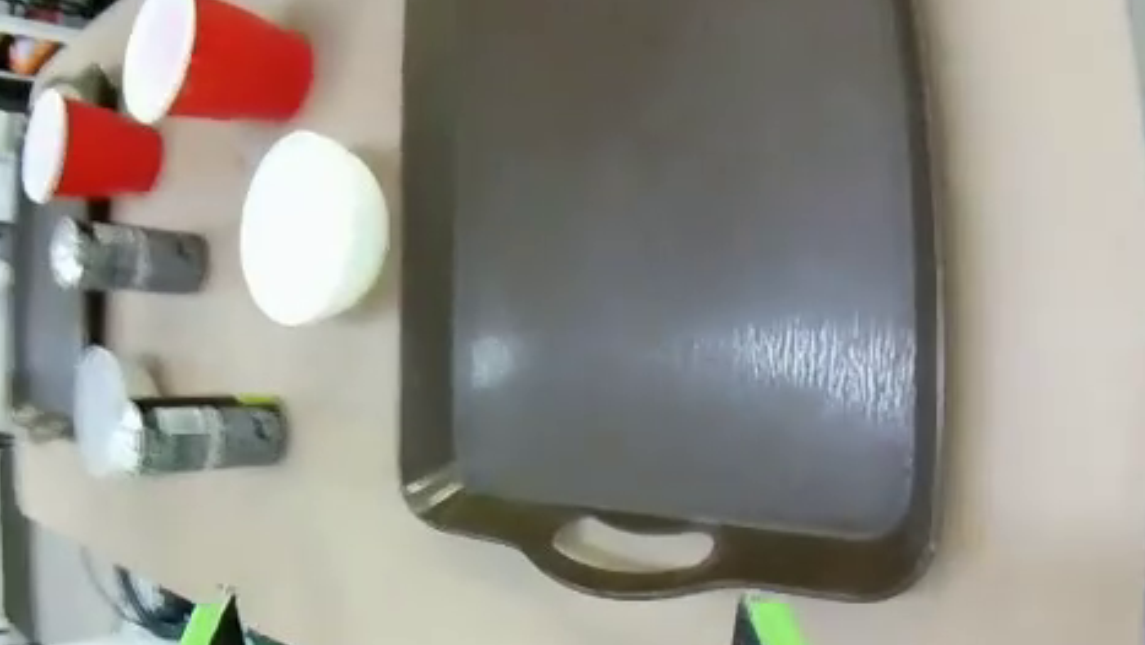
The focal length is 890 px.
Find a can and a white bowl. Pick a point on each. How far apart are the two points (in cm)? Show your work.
Can: pixel (99, 256), depth ≈ 61.7 cm
White bowl: pixel (315, 214), depth ≈ 50.7 cm
Difference in the image plane ≈ 18.6 cm
Depth difference = 61.7 - 50.7 = 11.0 cm
Straight-line distance = sqrt(difference in the image plane^2 + depth difference^2) = sqrt(18.6^2 + 11.0^2) = 21.6 cm
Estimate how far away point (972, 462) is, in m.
0.29
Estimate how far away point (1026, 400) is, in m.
0.28
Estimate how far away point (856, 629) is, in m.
0.33
